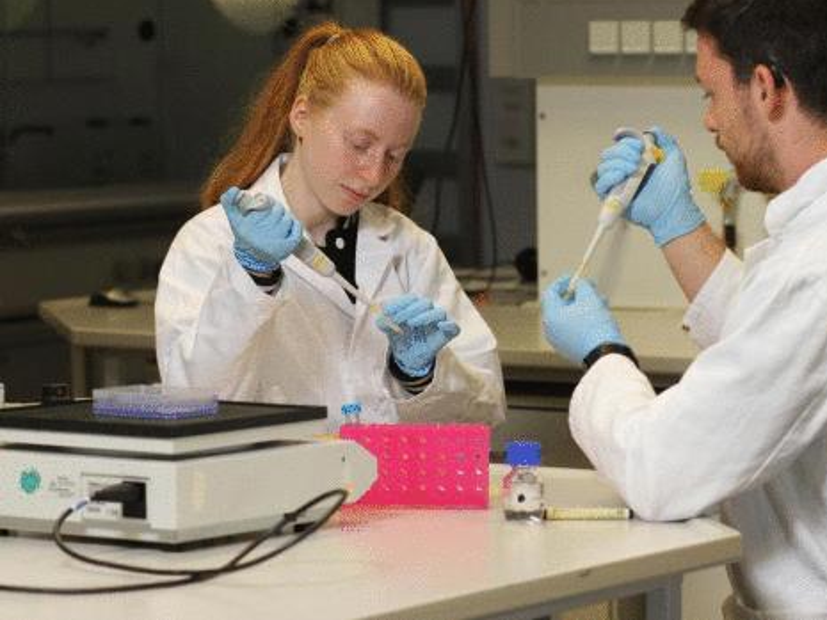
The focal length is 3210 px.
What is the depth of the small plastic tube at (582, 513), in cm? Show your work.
Edges: (543, 513), (632, 513)
Physical size ≈ 10.1 cm
Size in pixels = 632 − 543 = 89 px
Depth = focal length × physical size / size in pixels = 3210 × 10.1 / 89 = 364.3 cm
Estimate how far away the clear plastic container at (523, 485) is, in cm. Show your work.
Edges: (521, 440), (524, 520)
Physical size ≈ 9.3 cm
Size in pixels = √((524 − 521)² + (520 − 440)²) = 80 px
Depth = focal length × physical size / size in pixels = 3210 × 9.3 / 80 = 373.2 cm
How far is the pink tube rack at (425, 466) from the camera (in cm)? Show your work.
Edges: (339, 436), (491, 436)
Physical size ≈ 17.8 cm
Size in pixels = 491 − 339 = 152 px
Depth = focal length × physical size / size in pixels = 3210 × 17.8 / 152 = 375.9 cm
